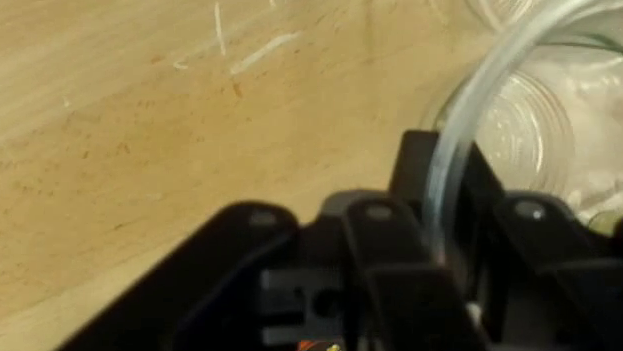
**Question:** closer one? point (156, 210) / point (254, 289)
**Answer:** point (254, 289)

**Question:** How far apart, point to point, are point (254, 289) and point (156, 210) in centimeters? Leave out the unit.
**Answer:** 28.6

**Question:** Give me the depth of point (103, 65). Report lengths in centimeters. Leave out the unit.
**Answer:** 37.9

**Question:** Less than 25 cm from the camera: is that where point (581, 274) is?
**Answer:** yes

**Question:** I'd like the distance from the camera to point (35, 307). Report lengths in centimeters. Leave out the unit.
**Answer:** 38.9

